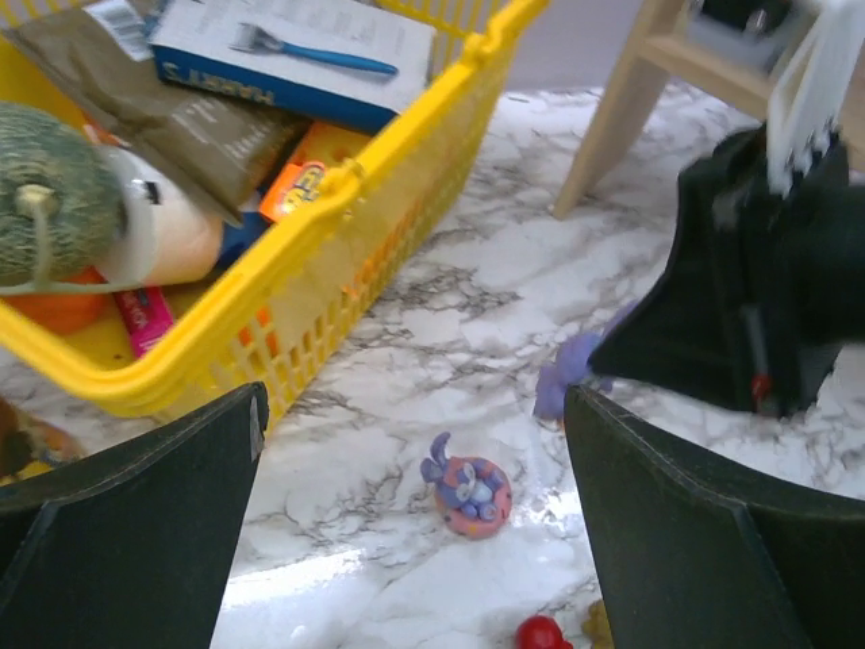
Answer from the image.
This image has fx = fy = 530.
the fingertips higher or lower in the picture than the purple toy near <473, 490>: higher
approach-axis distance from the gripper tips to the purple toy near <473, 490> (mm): 83
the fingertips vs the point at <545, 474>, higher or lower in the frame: higher
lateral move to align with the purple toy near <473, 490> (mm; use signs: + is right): 35
